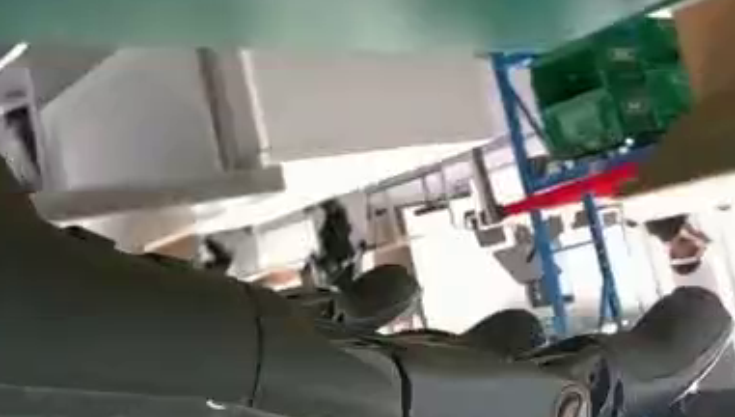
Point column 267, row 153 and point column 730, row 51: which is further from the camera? Point column 267, row 153
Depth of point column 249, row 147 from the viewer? 4.8 feet
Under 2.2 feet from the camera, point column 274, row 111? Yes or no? No
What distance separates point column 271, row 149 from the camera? 4.7 feet
